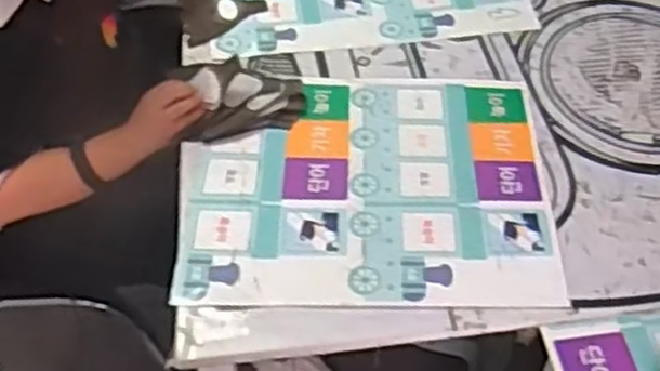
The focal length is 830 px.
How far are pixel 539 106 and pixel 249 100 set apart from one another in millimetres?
398

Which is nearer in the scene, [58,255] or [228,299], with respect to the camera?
[228,299]

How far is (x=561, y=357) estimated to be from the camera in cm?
90.6

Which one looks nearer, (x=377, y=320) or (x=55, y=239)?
(x=377, y=320)

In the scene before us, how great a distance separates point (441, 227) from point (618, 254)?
0.692ft

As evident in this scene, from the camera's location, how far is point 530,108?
1129 mm

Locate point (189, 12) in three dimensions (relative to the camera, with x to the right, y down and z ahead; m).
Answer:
(-0.211, -0.263, 1.258)

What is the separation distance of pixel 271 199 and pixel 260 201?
1.4cm

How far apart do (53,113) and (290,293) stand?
1.657 feet

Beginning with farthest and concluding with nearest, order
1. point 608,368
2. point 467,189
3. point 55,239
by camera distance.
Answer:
point 55,239, point 467,189, point 608,368

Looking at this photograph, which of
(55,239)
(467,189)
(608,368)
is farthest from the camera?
(55,239)

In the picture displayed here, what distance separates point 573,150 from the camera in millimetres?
1087

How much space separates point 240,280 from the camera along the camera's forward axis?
0.993 meters

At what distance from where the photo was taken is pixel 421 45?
1.218 meters

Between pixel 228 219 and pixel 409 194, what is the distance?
0.226 m

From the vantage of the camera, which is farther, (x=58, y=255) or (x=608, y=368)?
(x=58, y=255)

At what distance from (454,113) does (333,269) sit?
0.294 meters

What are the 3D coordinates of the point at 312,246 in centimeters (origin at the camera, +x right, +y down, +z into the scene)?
(-2.0, 7.0, 101.8)

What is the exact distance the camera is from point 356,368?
1.595 meters

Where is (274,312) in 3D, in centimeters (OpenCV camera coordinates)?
(-6.0, 13.9, 96.7)

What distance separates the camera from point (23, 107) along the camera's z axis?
1.192 metres

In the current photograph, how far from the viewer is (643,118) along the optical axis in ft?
3.608

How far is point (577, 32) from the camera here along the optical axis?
3.957 feet
